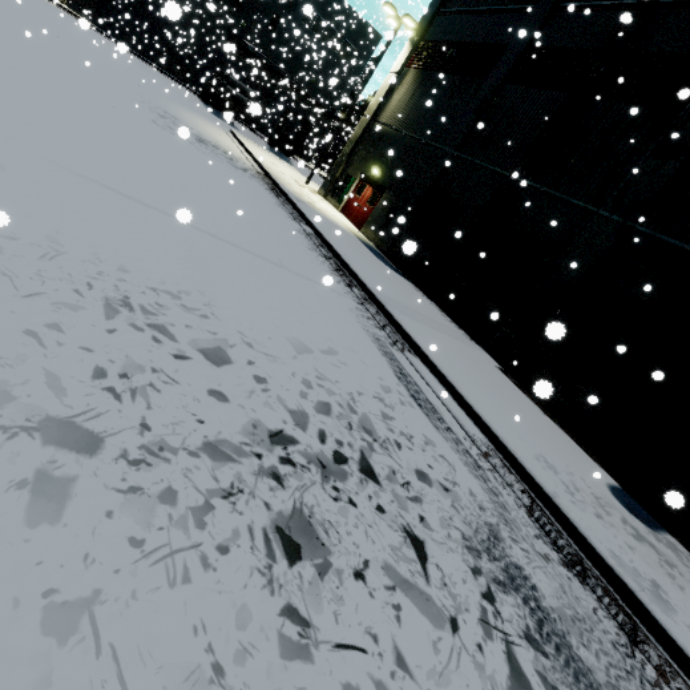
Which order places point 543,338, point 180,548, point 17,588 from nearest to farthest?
point 17,588 < point 180,548 < point 543,338

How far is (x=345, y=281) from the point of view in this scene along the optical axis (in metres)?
11.0

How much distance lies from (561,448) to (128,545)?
27.7 feet

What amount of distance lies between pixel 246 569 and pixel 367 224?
18.9 m

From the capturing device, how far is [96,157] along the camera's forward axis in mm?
7764

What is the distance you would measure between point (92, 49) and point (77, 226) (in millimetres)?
23701

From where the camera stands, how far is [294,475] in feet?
12.5

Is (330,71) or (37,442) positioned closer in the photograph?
(37,442)

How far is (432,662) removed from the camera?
3.07 meters

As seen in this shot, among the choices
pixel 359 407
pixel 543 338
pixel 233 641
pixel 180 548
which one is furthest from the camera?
pixel 543 338

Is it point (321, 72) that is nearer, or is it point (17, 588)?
point (17, 588)

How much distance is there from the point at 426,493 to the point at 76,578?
3484 mm

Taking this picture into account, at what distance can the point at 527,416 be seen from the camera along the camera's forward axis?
9.27 m

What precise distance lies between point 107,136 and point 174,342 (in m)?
7.76

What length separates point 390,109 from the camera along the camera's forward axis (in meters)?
21.5

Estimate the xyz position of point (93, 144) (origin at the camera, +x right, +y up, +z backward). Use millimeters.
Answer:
(-5049, 4056, -8324)

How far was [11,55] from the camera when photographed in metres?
10.5

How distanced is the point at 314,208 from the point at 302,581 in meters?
16.7

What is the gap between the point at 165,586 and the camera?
2.44m

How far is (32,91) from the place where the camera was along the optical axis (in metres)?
8.92

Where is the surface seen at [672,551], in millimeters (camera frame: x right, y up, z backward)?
(5533, -3457, -7419)

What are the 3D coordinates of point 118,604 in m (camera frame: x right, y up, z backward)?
(-1.15, -1.31, -2.23)

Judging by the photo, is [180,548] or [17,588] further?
[180,548]
